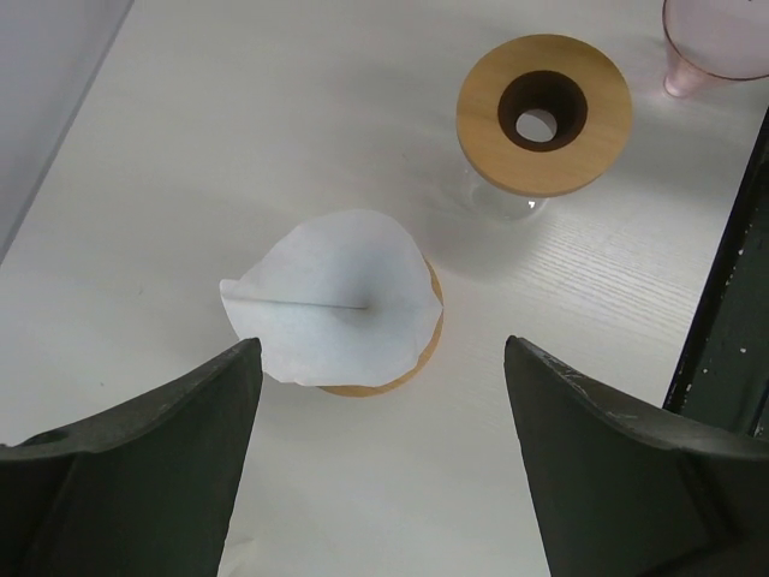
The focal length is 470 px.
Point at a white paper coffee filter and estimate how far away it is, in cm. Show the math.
Location: (331, 297)
Opposite edges: (287, 234), (393, 381)
Apparent size = sqrt((393 - 287)^2 + (381 - 234)^2) = 181 px
Real size ≈ 9.6 cm
Distance = focal length * real size / apparent size = 470 * 9.6 / 181 = 24.9 cm
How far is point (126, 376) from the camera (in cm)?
49.2
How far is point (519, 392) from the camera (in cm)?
13.5
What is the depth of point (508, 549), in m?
0.422
